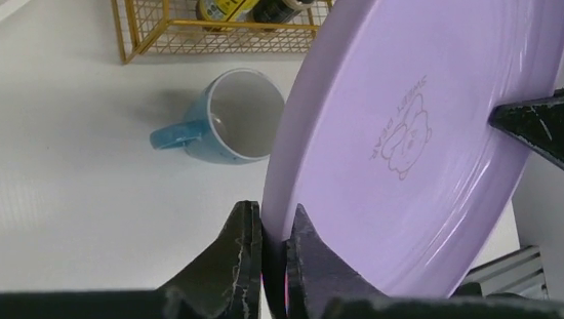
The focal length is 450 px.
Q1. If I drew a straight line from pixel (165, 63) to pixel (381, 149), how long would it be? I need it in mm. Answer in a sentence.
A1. The vector from pixel (165, 63) to pixel (381, 149) has a length of 339 millimeters.

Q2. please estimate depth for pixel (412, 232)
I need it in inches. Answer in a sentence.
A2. Pixel (412, 232) sits 8.7 inches from the camera.

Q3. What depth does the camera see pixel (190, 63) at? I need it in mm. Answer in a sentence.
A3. The range from the camera to pixel (190, 63) is 475 millimeters.

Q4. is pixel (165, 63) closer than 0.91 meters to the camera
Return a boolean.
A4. true

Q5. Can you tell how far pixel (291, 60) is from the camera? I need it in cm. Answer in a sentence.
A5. Looking through the camera, pixel (291, 60) is about 55.2 centimeters away.

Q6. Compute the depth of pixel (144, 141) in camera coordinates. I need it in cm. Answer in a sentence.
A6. In this image, the depth of pixel (144, 141) is roughly 43.6 centimeters.

